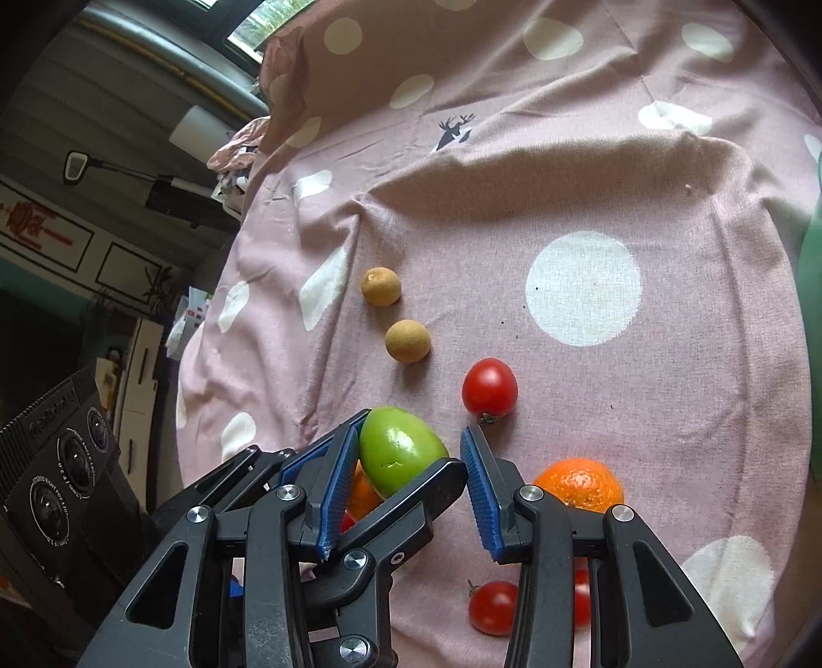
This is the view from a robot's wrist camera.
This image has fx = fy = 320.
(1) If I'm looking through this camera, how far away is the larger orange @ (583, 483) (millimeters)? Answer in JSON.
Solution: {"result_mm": 97}
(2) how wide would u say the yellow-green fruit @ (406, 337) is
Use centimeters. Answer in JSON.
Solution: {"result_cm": 2.6}
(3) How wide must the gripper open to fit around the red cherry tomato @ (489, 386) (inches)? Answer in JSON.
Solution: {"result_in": 1.1}
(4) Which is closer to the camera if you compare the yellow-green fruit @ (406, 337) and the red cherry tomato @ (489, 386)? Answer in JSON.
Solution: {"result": "red cherry tomato"}
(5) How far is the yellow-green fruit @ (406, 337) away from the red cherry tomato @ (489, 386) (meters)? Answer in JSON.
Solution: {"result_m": 0.059}
